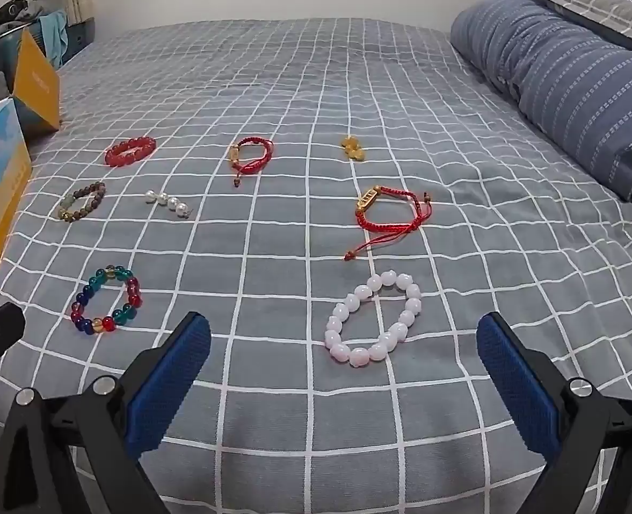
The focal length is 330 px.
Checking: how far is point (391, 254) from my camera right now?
258 mm or so.
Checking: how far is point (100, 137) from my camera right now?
412 mm or so.
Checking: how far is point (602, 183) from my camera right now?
322 mm or so.
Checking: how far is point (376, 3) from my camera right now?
912 mm or so.
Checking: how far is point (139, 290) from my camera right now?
225 mm or so.
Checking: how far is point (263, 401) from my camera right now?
172 mm or so.
